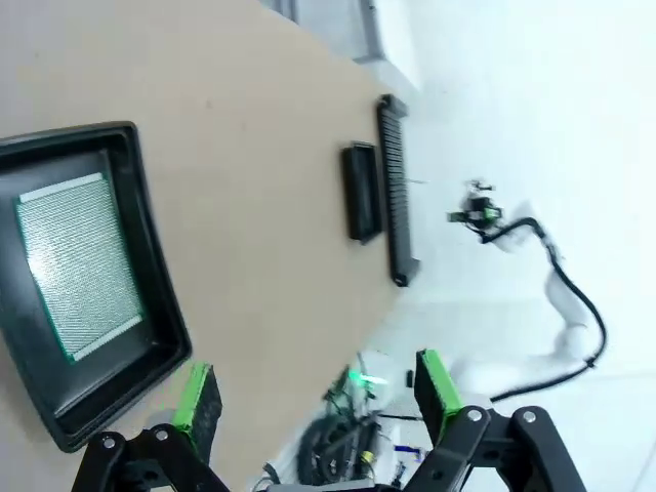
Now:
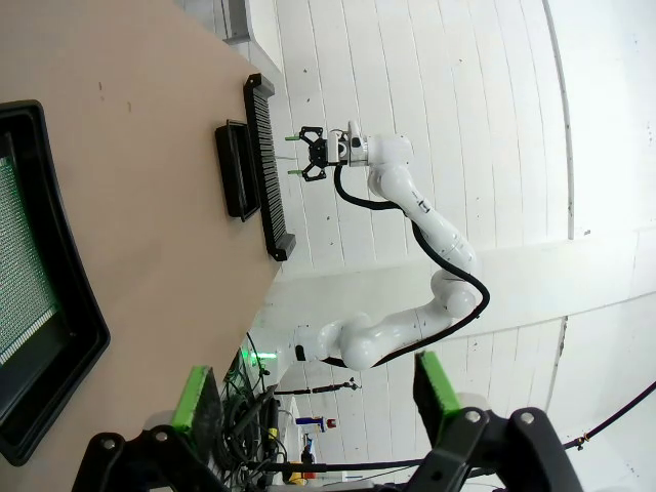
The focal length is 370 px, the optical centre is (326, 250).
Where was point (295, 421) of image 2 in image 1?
[394, 448]
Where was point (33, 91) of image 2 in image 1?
[128, 109]
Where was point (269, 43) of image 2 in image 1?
[405, 62]
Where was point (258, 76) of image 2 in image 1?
[390, 97]
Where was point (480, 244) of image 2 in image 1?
[610, 286]
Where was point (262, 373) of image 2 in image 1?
[368, 396]
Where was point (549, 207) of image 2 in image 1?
out of view
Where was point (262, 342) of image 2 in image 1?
[374, 365]
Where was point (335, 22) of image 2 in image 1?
[471, 42]
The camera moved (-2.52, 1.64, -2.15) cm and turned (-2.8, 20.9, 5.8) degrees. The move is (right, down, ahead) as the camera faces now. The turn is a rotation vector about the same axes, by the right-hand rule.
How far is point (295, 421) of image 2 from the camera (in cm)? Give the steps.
Same point in image 1: (394, 448)
Lens distortion: too large to triangulate
Depth ~ 123.1 cm
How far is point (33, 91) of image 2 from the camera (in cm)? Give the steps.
Same point in image 1: (128, 109)
Lens distortion: too large to triangulate
Depth ~ 20.0 cm
